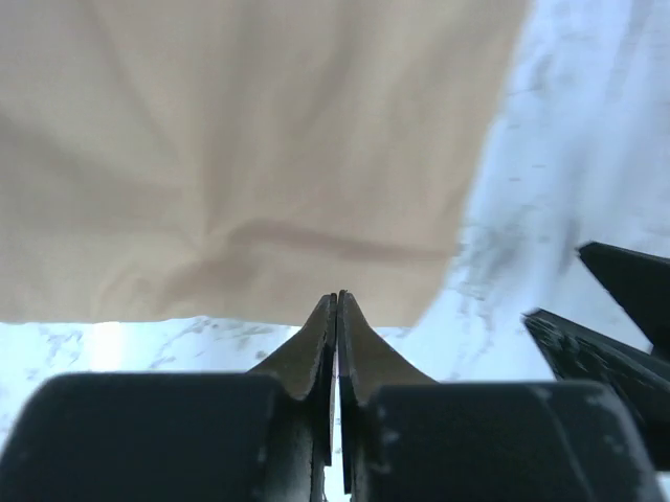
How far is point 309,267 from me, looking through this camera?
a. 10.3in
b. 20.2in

a

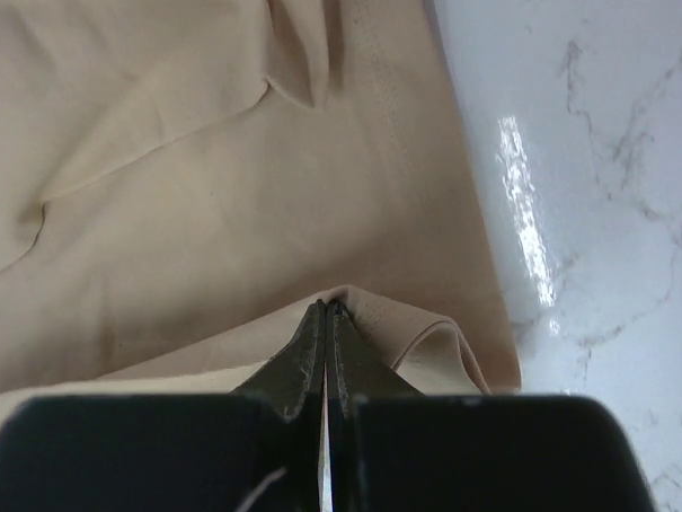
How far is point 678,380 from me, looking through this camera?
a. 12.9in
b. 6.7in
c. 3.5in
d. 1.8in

b

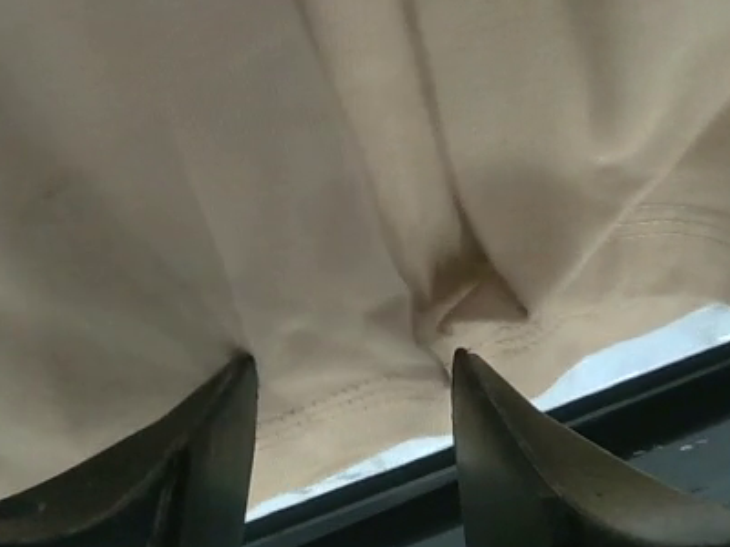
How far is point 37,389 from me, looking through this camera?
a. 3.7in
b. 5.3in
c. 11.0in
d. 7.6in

b

